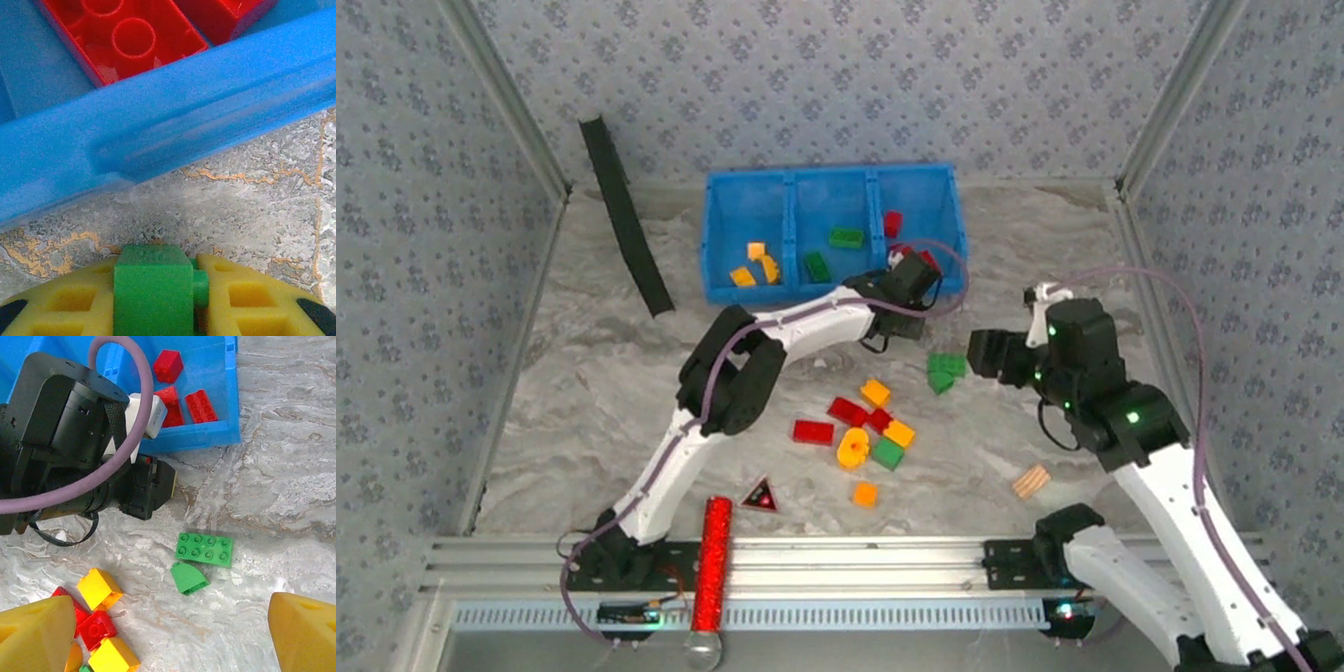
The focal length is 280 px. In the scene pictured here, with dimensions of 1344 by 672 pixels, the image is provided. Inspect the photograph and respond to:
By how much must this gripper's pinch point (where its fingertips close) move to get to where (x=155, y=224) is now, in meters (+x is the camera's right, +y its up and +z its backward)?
(-0.002, 0.015, -0.006)

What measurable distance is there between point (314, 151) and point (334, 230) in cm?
3.0

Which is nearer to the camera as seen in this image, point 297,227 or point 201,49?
point 201,49

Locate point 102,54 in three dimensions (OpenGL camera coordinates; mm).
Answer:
(-23, 39, -94)

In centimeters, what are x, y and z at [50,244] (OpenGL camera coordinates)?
(-4.1, -2.7, -9.4)

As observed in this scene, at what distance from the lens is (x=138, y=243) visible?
0.097 meters

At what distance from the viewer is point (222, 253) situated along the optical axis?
0.099 meters

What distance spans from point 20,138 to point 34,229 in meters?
0.063

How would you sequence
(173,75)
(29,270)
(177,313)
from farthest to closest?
(29,270)
(177,313)
(173,75)

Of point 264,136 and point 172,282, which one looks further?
point 264,136

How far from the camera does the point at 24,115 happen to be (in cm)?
9.7

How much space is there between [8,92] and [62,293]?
7.3 centimetres

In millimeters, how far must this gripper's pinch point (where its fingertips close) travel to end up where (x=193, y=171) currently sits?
37

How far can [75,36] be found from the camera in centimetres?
8.6

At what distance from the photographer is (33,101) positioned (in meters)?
0.097

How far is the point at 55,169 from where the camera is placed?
0.145 ft

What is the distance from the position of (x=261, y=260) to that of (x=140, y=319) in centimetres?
5.3

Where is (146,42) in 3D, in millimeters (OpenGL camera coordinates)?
(-7, 39, -85)

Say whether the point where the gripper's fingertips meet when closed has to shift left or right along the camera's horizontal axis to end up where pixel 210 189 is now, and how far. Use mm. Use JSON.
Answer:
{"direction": "right", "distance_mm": 18}

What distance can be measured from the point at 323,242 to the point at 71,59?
0.115m

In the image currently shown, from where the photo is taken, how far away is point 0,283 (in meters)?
0.091

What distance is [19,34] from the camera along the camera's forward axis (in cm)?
9.9

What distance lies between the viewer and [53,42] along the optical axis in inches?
3.94

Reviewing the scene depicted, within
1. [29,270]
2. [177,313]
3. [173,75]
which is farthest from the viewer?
[29,270]
